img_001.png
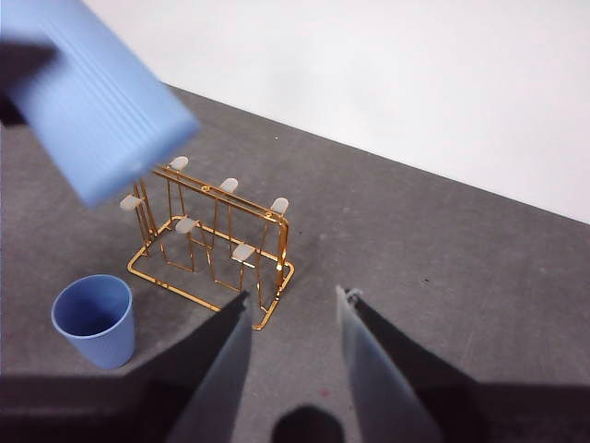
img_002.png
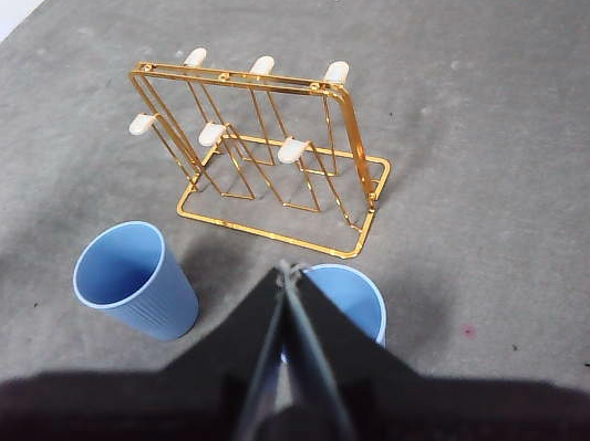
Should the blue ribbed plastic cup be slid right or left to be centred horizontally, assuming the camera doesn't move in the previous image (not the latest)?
Right.

